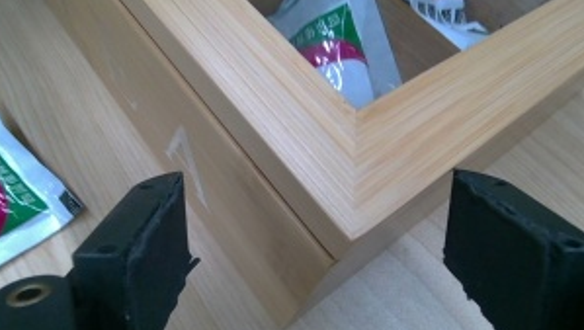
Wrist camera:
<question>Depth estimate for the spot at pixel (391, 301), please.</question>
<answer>Somewhere near 16.8 cm.</answer>
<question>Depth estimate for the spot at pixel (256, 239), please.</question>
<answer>Somewhere near 12.6 cm.</answer>
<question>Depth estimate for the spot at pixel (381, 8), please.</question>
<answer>Somewhere near 15.0 cm.</answer>
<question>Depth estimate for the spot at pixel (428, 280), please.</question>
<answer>Somewhere near 17.6 cm.</answer>
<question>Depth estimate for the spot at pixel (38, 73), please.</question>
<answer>Somewhere near 19.8 cm.</answer>
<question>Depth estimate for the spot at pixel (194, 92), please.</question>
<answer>Somewhere near 11.2 cm.</answer>
